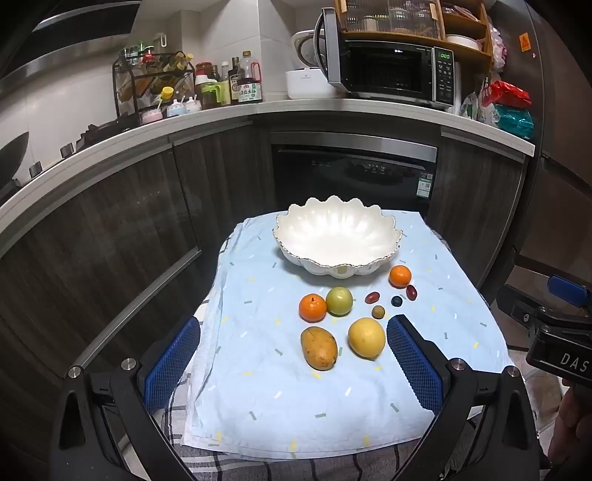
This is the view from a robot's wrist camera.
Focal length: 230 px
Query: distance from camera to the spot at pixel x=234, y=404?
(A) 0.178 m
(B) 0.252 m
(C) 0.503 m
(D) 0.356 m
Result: (B) 0.252 m
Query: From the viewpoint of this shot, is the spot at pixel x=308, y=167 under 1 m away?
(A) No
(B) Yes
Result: (B) Yes
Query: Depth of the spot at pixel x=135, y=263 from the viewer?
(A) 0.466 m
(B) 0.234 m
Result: (A) 0.466 m
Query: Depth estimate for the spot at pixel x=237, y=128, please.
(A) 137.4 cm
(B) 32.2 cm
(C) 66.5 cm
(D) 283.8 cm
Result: (C) 66.5 cm
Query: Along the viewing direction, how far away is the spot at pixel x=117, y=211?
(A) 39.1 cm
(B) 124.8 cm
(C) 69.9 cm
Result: (A) 39.1 cm
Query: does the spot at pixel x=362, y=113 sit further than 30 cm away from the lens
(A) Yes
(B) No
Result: (A) Yes
